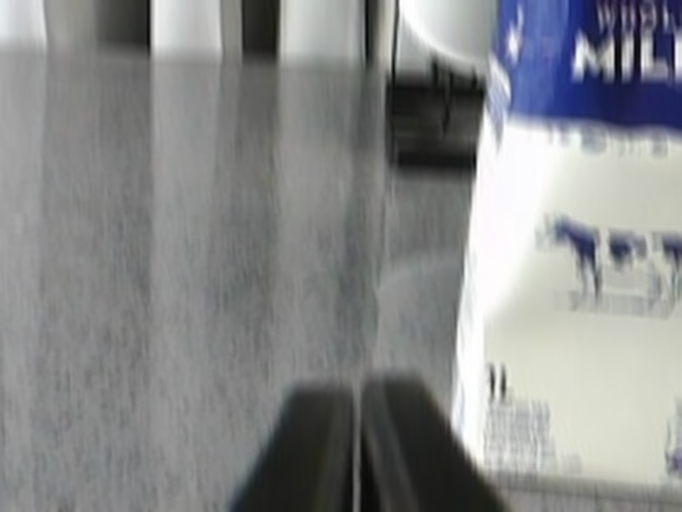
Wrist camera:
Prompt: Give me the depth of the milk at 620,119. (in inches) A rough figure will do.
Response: 12

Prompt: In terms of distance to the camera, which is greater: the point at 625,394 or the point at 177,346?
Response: point at 177,346

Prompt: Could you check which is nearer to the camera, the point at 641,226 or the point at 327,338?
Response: point at 641,226

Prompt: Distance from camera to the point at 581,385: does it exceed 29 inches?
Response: No

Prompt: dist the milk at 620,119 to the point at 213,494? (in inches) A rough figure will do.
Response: 6

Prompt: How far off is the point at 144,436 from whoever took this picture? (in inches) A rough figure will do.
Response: 14

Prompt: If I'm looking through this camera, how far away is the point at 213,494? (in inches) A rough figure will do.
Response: 13

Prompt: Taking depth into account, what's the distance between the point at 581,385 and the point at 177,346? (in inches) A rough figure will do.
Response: 6

